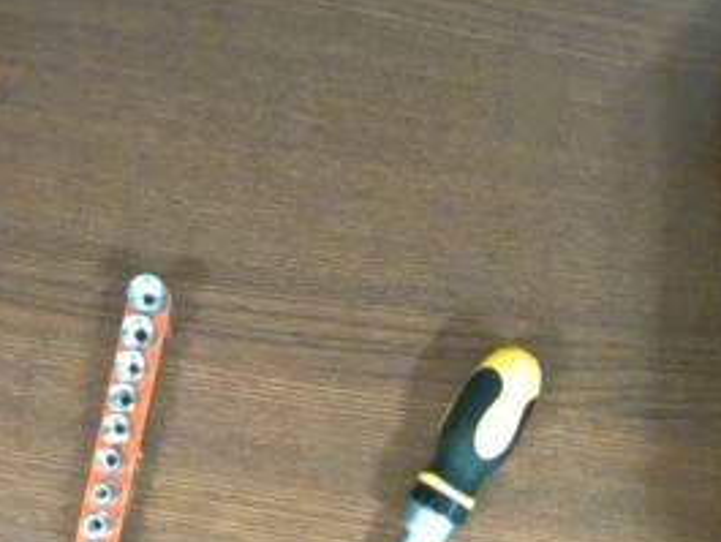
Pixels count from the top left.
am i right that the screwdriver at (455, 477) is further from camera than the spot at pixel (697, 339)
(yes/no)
No

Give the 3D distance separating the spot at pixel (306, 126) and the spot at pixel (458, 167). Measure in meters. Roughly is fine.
Just about 0.07 metres.

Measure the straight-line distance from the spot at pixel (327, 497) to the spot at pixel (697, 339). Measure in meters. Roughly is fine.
Somewhere around 0.18 metres.

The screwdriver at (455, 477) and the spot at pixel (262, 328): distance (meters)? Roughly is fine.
It comes to 0.10 metres.

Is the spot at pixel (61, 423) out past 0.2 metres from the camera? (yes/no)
Yes

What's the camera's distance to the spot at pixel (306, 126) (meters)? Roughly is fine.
The spot at pixel (306, 126) sits about 0.41 metres away.

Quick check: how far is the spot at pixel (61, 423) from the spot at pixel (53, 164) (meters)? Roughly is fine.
They're about 0.12 metres apart.

